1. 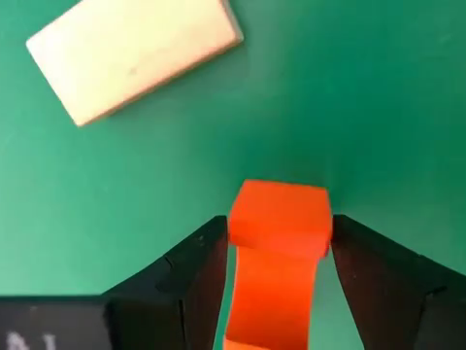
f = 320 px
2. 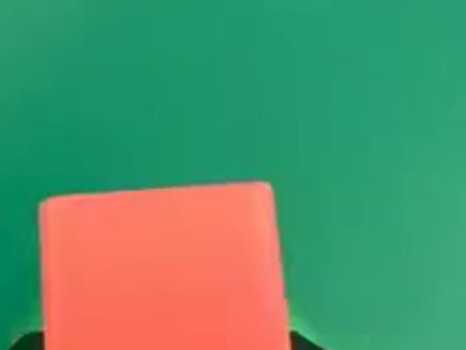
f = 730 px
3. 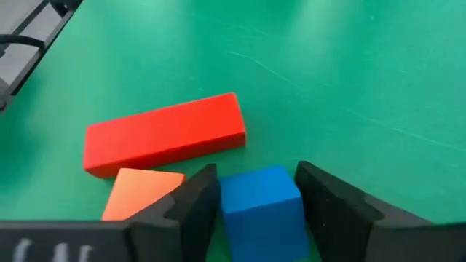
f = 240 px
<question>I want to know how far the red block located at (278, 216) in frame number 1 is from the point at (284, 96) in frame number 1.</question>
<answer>It's about 4.1 cm.</answer>
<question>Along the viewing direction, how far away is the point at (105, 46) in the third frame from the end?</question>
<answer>Maybe 9.7 cm.</answer>
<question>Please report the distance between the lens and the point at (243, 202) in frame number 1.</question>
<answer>Looks like 10.5 cm.</answer>
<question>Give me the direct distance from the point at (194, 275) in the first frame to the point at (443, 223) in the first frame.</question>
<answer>9.5 cm</answer>
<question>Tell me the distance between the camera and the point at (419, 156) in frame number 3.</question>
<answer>About 10.4 cm.</answer>
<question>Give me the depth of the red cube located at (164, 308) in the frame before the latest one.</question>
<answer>I'd estimate 8.9 cm.</answer>
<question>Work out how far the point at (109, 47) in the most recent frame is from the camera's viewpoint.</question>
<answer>Maybe 14.9 cm.</answer>
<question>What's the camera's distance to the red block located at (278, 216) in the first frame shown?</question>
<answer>The camera is 9.9 cm from the red block located at (278, 216) in the first frame shown.</answer>
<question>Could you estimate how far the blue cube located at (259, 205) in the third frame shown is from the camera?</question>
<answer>9.0 cm.</answer>
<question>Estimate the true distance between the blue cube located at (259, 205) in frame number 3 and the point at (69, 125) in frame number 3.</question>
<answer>About 10.9 cm apart.</answer>
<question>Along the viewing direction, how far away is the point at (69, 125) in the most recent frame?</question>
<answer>It's roughly 12.5 cm from the lens.</answer>
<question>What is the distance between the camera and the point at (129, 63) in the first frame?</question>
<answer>Estimated at 9.8 cm.</answer>
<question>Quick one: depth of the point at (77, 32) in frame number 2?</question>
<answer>Maybe 18.3 cm.</answer>
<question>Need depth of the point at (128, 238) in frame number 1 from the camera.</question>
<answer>Roughly 13.9 cm.</answer>
